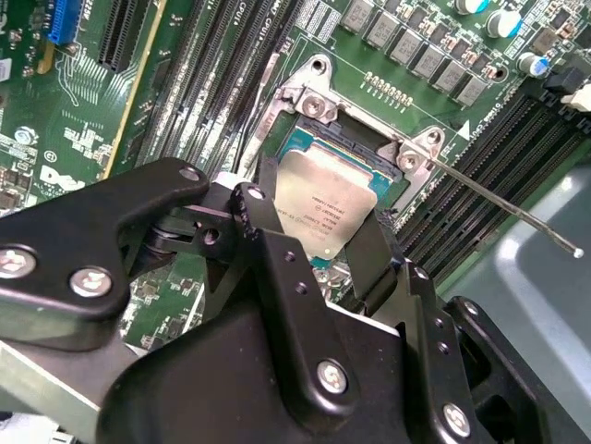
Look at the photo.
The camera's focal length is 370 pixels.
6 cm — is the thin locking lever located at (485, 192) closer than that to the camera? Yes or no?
no

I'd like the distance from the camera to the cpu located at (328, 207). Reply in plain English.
Roughly 14.8 cm from the viewpoint.

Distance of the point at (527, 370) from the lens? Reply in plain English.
Roughly 9.5 cm.

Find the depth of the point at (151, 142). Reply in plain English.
It's roughly 15.0 cm from the lens.

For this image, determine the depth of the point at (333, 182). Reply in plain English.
14.2 cm, roughly.

